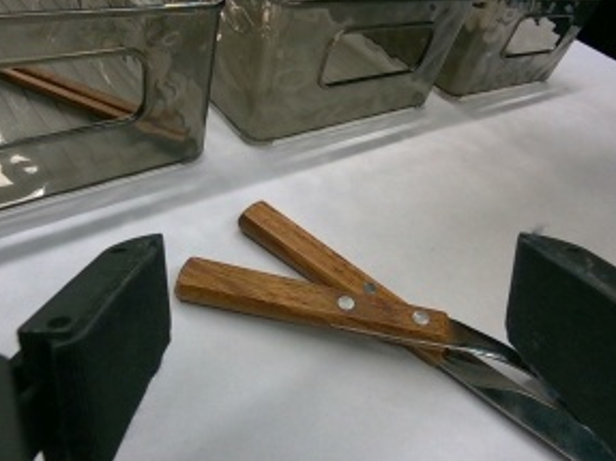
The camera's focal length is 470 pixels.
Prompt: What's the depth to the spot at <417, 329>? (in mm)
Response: 160 millimeters

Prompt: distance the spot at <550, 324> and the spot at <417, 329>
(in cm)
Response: 7.4 centimeters

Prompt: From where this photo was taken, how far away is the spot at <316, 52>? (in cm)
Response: 22.3 centimeters

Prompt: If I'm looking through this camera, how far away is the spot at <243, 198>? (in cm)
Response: 21.6 centimeters

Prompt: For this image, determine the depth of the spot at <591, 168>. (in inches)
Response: 12.7 inches

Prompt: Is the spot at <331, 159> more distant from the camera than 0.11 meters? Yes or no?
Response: Yes

